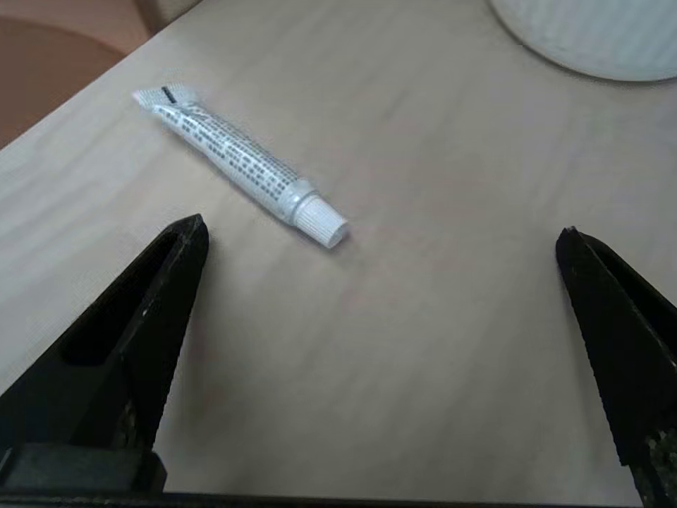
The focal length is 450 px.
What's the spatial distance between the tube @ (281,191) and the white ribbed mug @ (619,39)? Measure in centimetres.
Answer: 12.6cm
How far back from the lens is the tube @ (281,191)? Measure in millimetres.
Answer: 138mm
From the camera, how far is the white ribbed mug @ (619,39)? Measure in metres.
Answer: 0.153m
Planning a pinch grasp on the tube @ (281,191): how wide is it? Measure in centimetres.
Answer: 1.4cm
